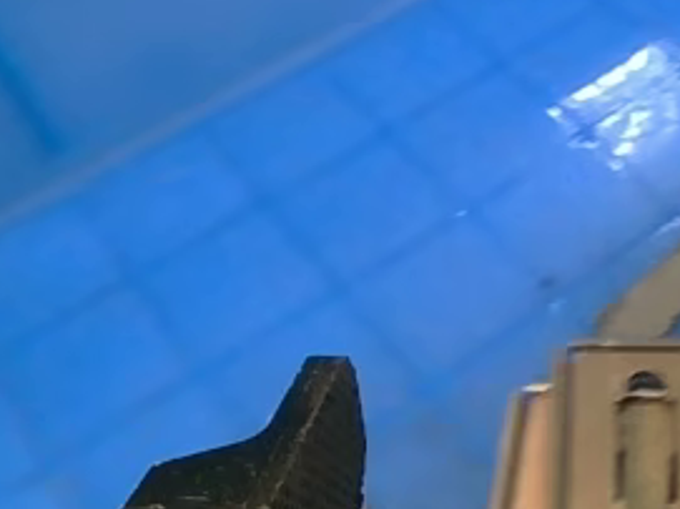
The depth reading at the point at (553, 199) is 9.0 inches.
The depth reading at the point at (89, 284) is 9.7 inches.
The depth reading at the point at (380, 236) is 9.2 inches.
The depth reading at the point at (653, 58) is 9.7 inches.
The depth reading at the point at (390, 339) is 8.6 inches.
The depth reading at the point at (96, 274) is 9.8 inches.
